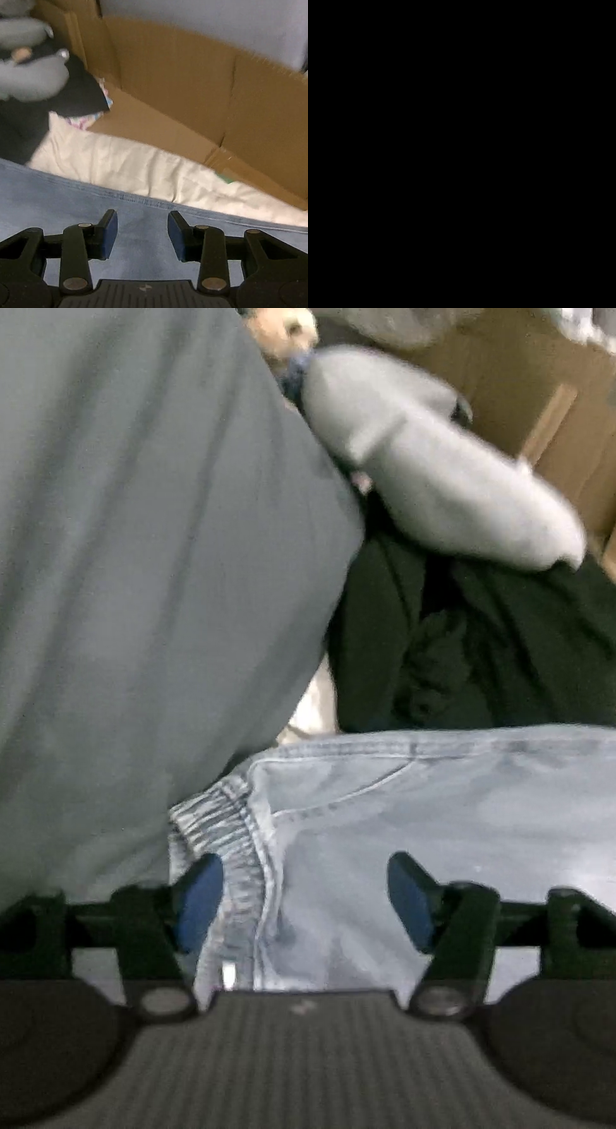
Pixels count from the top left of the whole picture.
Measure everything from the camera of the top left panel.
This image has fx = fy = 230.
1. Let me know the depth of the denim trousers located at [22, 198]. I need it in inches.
15.2 in
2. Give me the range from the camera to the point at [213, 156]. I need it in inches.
18.1 in
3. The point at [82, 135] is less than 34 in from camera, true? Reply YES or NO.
YES
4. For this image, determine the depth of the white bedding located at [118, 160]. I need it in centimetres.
44.4 cm
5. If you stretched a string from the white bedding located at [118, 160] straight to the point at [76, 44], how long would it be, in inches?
13.1 in
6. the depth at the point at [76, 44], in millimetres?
537 mm
